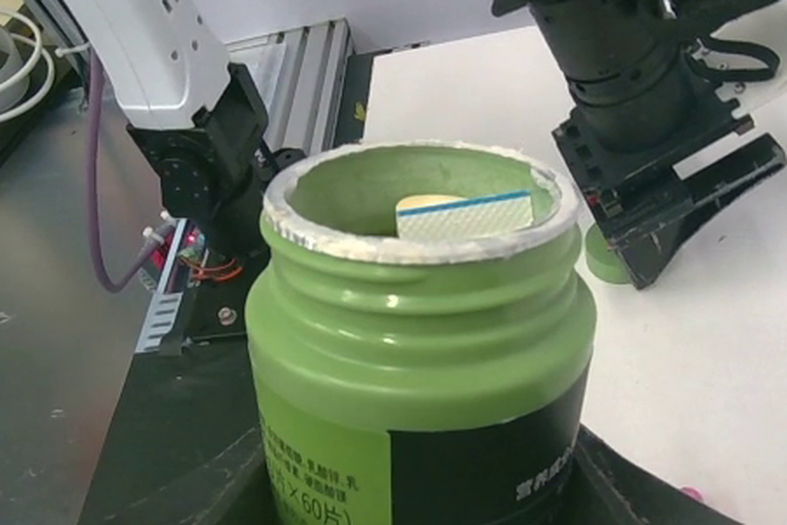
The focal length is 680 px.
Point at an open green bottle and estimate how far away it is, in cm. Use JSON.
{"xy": [417, 405], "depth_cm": 8.1}
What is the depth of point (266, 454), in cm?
11.1
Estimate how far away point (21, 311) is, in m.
0.586
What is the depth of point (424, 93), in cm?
62.8
